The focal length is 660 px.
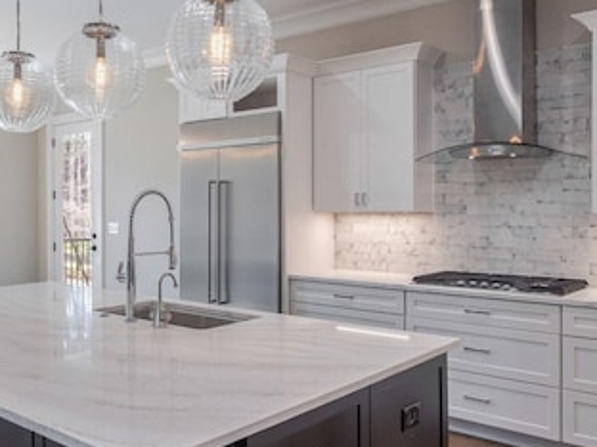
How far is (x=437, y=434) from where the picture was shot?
2.46 meters

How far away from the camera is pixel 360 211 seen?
4530 millimetres

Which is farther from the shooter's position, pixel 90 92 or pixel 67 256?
pixel 67 256

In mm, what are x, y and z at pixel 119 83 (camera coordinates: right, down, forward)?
(-783, -614, 2788)

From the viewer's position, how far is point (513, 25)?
3978 millimetres

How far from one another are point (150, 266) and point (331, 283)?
2.44m

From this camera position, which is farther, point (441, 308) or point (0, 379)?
point (441, 308)

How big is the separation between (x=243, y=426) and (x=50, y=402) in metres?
0.52

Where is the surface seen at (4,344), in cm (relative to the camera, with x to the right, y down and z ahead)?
(-105, 43, 225)

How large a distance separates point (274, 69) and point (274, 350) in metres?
2.63

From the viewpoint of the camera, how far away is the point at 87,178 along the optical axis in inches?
269

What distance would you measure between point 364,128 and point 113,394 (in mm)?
3121

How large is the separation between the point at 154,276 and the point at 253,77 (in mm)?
4047

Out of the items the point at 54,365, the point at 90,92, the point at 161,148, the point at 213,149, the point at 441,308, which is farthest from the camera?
the point at 161,148

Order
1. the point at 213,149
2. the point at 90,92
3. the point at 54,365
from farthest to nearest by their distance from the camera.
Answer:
the point at 213,149, the point at 90,92, the point at 54,365

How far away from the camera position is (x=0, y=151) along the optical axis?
6.95 meters

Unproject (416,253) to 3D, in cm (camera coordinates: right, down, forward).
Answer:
(78, 20, 467)

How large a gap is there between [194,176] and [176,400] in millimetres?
3351

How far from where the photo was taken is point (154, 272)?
6.16 meters

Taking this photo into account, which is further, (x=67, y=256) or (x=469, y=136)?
(x=67, y=256)

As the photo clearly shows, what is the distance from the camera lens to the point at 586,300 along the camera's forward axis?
3.57m

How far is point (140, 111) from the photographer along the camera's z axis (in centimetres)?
621

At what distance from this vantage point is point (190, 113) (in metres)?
4.96
